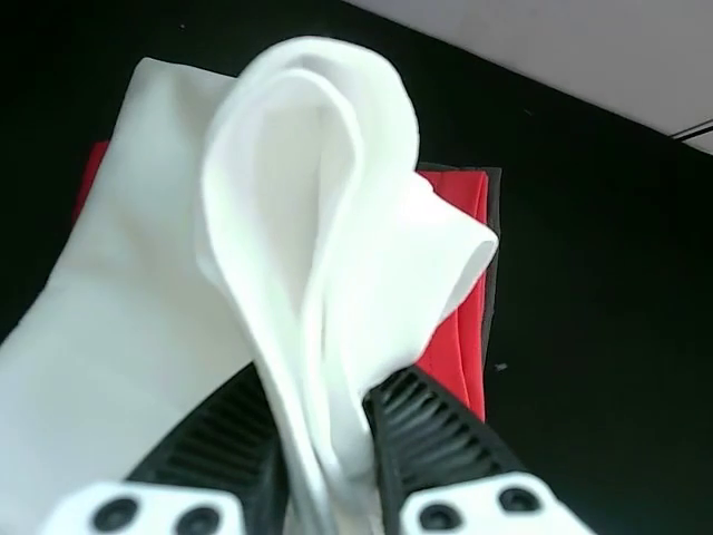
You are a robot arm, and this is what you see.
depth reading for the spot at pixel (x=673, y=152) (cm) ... 40
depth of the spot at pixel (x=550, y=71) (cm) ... 35
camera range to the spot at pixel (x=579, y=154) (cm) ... 36
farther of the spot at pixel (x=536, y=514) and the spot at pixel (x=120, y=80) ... spot at pixel (x=120, y=80)
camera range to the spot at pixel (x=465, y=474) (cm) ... 8
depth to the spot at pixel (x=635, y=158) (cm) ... 39
